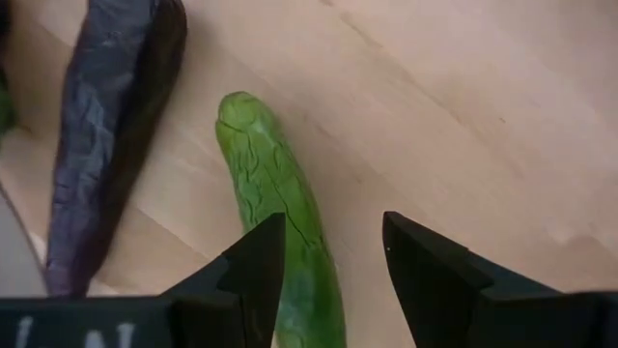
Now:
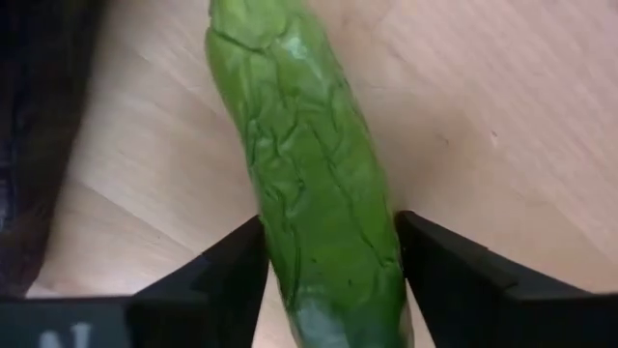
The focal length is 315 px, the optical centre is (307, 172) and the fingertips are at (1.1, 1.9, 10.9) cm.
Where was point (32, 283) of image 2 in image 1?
[90, 282]
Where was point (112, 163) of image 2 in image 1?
[157, 195]
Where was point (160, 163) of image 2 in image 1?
[186, 195]
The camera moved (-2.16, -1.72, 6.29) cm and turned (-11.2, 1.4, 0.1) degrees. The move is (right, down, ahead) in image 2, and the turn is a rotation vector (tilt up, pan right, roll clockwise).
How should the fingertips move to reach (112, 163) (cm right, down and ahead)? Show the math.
Same point in image 1: (157, 195)
Lens distortion: small
With the camera's turn undone = (157, 195) rotated by (11.2, -1.4, -0.1) degrees = (147, 133)
Parallax in x = 147 - 112 = 35 px
Pixels from centre = 147 - 307 = -160 px
Depth = (focal length * move right - pixels from centre * move ahead) / parallax = (315 * (-2.16) - (-160) * 6.29) / 35 = (-680.4 - (-1006.4)) / 35 = 326 / 35 = 9.3 cm
Right of the camera = (x - centre x) * depth / focal length = (112 - 307) * 9.3 / 315 = -5.8 cm
Down from the camera = (y - centre y) * depth / focal length = (163 - 172) * 9.3 / 315 = -0.3 cm
Offset = (right, down, depth) - fingertips = (-5.8, -0.3, 9.3) - (1.1, 1.9, 10.9) = (-6.9, -2.2, -1.6) cm
Between the fingers? no
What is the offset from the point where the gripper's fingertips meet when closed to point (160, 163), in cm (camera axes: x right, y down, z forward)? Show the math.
Same point in image 1: (186, 195)
Lens distortion: small
With the camera's turn undone = (186, 195) rotated by (11.2, -1.4, -0.1) degrees = (176, 133)
Parallax in y = 133 - 163 = -30 px
Pixels from centre = 133 - 172 = -39 px
Depth = (focal length * move down - pixels from centre * move ahead) / parallax = (315 * (-1.72) - (-39) * 6.29) / (-30) = (-541.8 - (-245.31)) / (-30) = -296.49 / (-30) = 9.9 cm
Right of the camera = (x - centre x) * depth / focal length = (160 - 307) * 9.9 / 315 = -4.6 cm
Down from the camera = (y - centre y) * depth / focal length = (163 - 172) * 9.9 / 315 = -0.3 cm
Offset = (right, down, depth) - fingertips = (-4.6, -0.3, 9.9) - (1.1, 1.9, 10.9) = (-5.7, -2.2, -1.0) cm
Between the fingers? no
